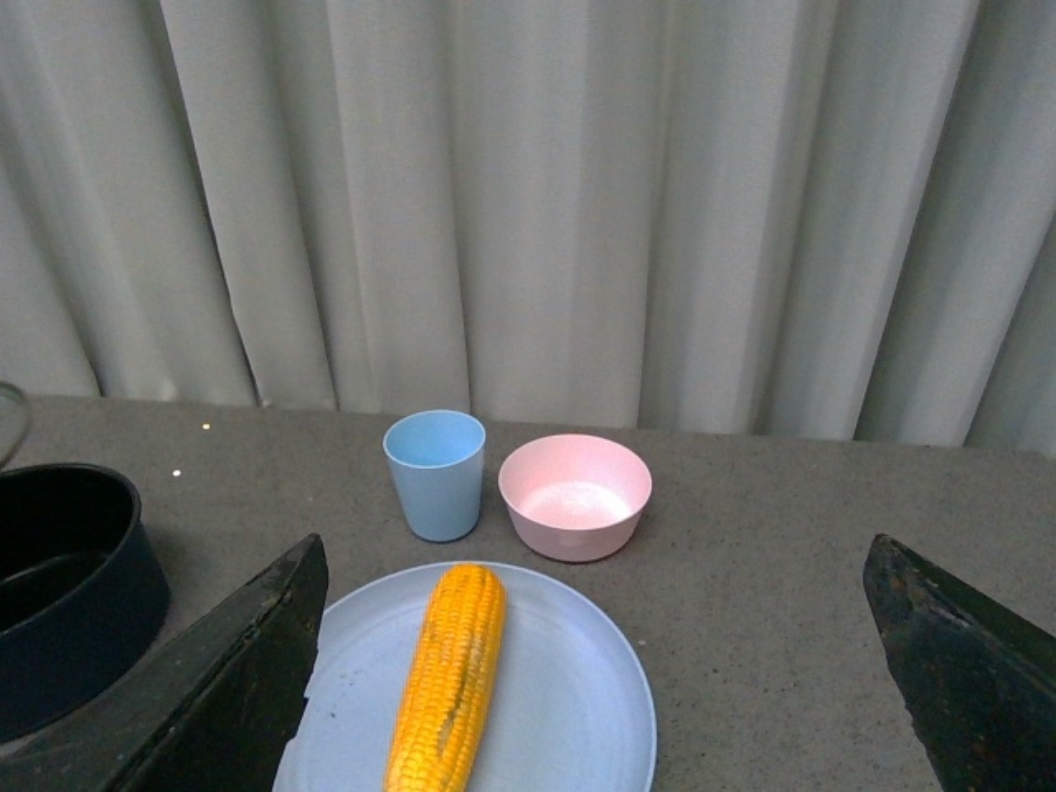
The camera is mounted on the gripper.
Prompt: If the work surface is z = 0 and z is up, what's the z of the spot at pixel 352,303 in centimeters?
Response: 11.8

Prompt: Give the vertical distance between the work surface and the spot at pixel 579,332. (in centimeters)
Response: 10.3

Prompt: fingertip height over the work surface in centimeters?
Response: 28.9

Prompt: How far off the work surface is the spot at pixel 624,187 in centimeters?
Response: 23.2

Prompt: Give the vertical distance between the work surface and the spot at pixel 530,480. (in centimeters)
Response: 2.1

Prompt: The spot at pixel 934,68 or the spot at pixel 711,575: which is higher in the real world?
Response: spot at pixel 934,68

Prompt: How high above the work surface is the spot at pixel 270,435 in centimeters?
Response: 0.0

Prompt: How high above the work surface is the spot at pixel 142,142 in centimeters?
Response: 26.9

